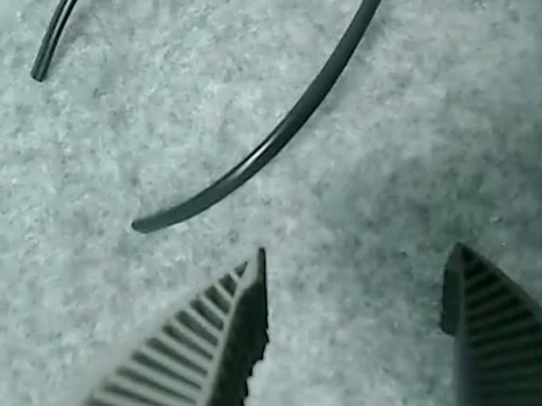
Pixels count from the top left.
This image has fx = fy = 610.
What distance separates the point at x=482, y=206 from the camera?
(a) 9 inches
(b) 6 inches
b
Report the depth value at the point at x=290, y=66.
(a) 2 inches
(b) 7 inches
(c) 4 inches
(d) 3 inches
b
From where this photo was taken, how far away is the point at x=497, y=105?
(a) 3 inches
(b) 2 inches
(c) 1 inch
(d) 6 inches
d
